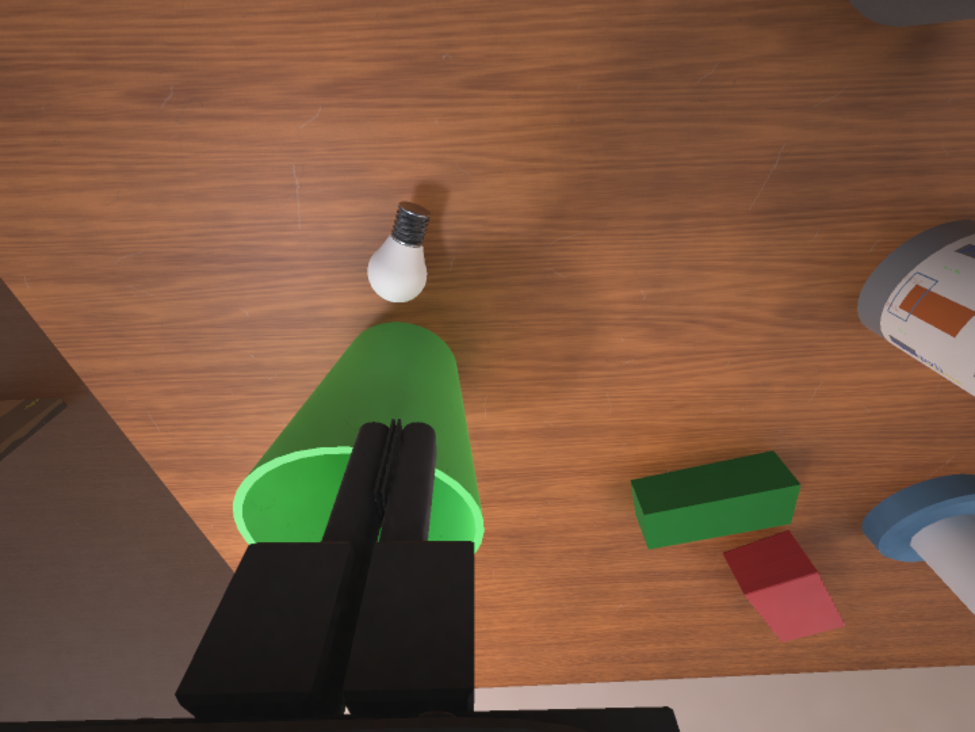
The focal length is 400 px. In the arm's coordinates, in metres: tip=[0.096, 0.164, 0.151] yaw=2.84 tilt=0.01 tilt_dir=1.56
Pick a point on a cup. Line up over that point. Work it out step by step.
Cup: pixel (331, 422)
Where the gripper would land: (430, 288)
Offset right in the image ~ -0.026 m
Offset up in the image ~ -0.008 m
Image right, in the arm's axes = (cos(yaw), sin(yaw)) = (cos(2.84), sin(2.84)) = (-0.955, 0.297)
Image up, in the arm's axes = (-sin(yaw), cos(yaw)) = (-0.297, -0.955)
Move = offset right * image right + offset up * image up = -0.026 * (-0.955, 0.297) + (-0.008) * (-0.297, -0.955) = (0.027, 0.000) m
New position = tip + move = (0.096, 0.164) + (0.027, 0.000) = (0.123, 0.164) m
Distance to move = sqrt(0.027**2 + 0.000**2) = 0.027 m
Already lined up (within 0.02 m)? 0.027 >= 0.02, so no
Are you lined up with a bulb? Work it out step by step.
Bulb: pixel (401, 256)
Where the gripper would land: (430, 288)
Offset right in the image ~ -0.009 m
Offset up in the image ~ 0.025 m
Image right, in the arm's axes = (cos(yaw), sin(yaw)) = (cos(2.84), sin(2.84)) = (-0.955, 0.297)
Image up, in the arm's axes = (-sin(yaw), cos(yaw)) = (-0.297, -0.955)
Move = offset right * image right + offset up * image up = -0.009 * (-0.955, 0.297) + 0.025 * (-0.297, -0.955) = (0.001, -0.027) m
New position = tip + move = (0.096, 0.164) + (0.001, -0.027) = (0.097, 0.137) m
Distance to move = sqrt(0.001**2 + (-0.027)**2) = 0.027 m
Lined up (within 0.02 m)? 0.027 >= 0.02, so no
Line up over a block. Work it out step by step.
Block: pixel (715, 499)
Where the gripper would land: (430, 288)
Offset right in the image ~ 0.180 m
Offset up in the image ~ -0.135 m
Image right, in the arm's axes = (cos(yaw), sin(yaw)) = (cos(2.84), sin(2.84)) = (-0.955, 0.297)
Image up, in the arm's axes = (-sin(yaw), cos(yaw)) = (-0.297, -0.955)
Move = offset right * image right + offset up * image up = 0.180 * (-0.955, 0.297) + (-0.135) * (-0.297, -0.955) = (-0.132, 0.182) m
New position = tip + move = (0.096, 0.164) + (-0.132, 0.182) = (-0.036, 0.346) m
Distance to move = sqrt((-0.132)**2 + 0.182**2) = 0.225 m
Already lined up (within 0.02 m)? 0.225 >= 0.02, so no
